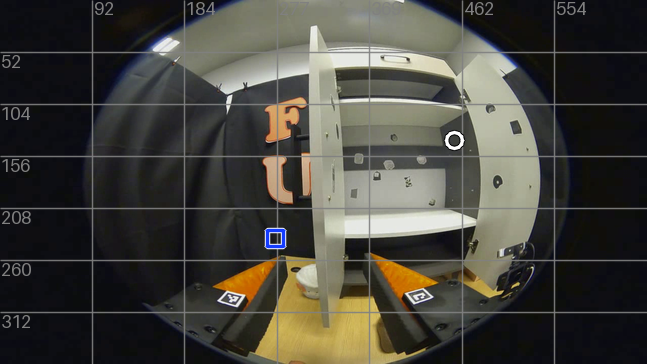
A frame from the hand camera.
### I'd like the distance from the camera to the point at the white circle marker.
20.8 inches

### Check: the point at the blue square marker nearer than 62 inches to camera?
yes

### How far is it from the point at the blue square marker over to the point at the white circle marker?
46.2 inches

